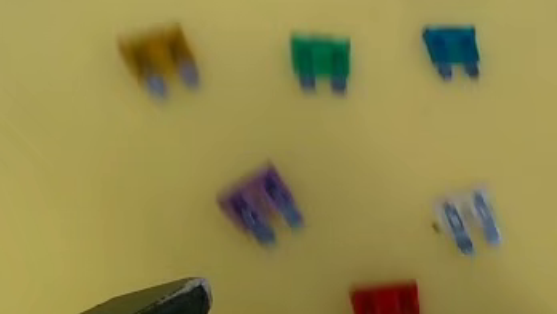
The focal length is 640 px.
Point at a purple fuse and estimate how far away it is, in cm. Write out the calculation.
Pixel: (260, 197)
Edge pixels: (237, 224), (289, 192)
Apparent size = sqrt((289 - 237)**2 + (224 - 192)**2) = 61 px
Real size ~ 1.7 cm
Depth = focal length * real size / apparent size = 640 * 1.7 / 61 = 17.8 cm
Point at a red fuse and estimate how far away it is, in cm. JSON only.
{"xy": [384, 308], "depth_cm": 16.4}
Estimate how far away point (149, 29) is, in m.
0.183
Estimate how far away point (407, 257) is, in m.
0.174
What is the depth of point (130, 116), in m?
0.172
